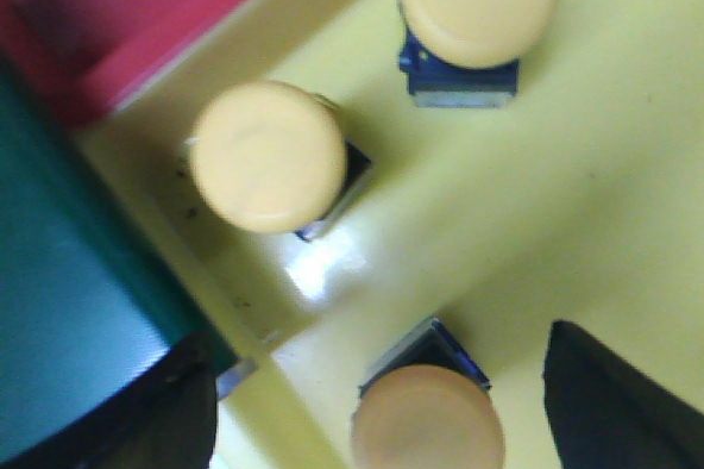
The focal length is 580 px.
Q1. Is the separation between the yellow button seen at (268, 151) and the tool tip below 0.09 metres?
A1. yes

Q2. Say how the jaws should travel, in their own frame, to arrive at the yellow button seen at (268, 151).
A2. left 0.030 metres / up 0.034 metres / forward 0.042 metres

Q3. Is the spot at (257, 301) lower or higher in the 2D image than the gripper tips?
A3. higher

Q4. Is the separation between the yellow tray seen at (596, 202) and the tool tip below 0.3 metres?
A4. yes

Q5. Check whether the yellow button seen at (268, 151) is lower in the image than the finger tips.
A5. no

